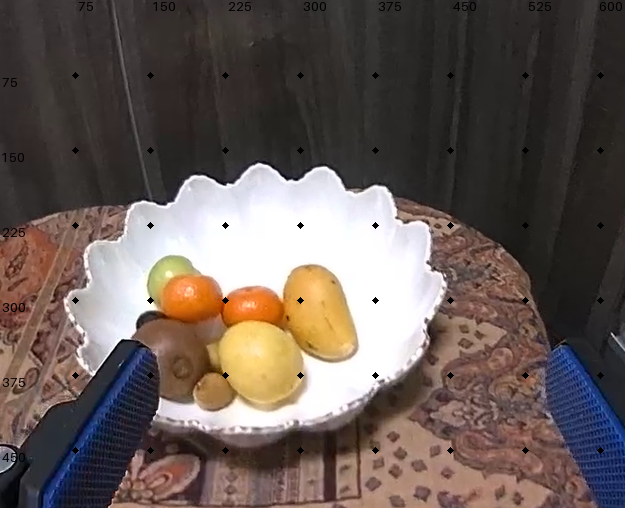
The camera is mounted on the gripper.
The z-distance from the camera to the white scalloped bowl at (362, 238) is 0.477 m.
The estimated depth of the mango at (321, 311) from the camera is 0.405 m.
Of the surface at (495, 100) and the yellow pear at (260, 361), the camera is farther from the surface at (495, 100).
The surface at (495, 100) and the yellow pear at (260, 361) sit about 0.452 m from each other.
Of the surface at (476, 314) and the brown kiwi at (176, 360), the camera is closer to the brown kiwi at (176, 360).
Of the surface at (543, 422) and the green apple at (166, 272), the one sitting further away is the green apple at (166, 272).
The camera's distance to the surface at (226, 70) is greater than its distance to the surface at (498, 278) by 0.166 m.
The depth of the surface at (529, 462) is 0.333 m.
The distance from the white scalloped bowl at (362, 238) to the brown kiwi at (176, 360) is 0.197 m.
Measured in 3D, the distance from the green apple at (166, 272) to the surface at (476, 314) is 0.257 m.
